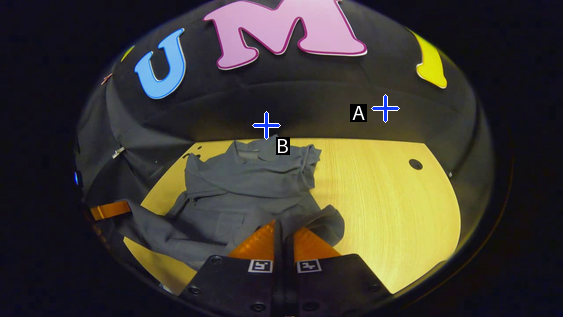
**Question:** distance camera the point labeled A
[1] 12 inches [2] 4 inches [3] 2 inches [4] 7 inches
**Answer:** 1

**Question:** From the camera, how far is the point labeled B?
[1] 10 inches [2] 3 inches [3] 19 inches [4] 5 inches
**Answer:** 3

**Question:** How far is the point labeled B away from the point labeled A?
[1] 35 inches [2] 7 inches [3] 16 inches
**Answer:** 3

